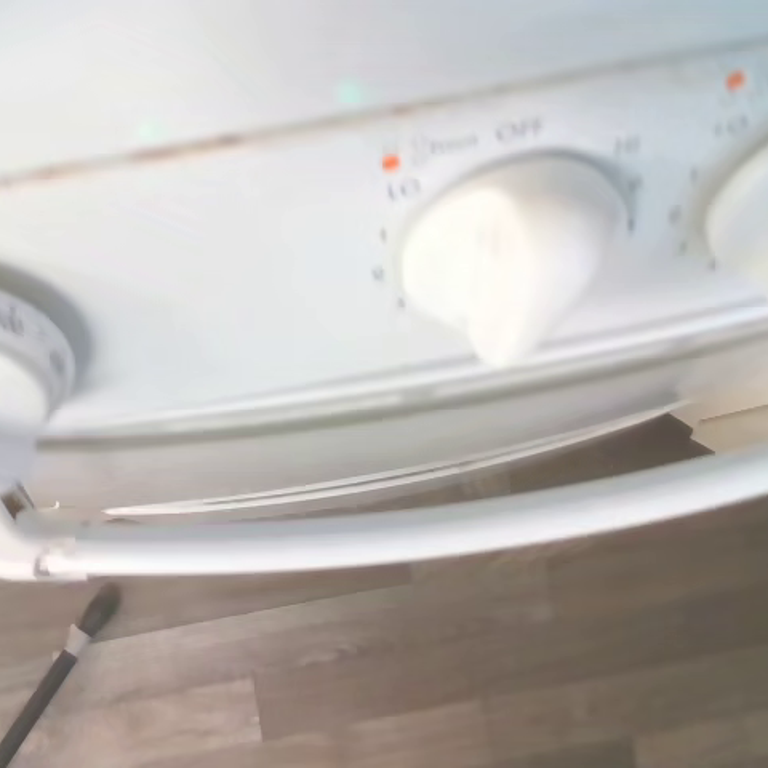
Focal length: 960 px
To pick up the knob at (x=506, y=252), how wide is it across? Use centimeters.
Around 4.9cm across.

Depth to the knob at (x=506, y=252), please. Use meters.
Estimated at 0.200m.

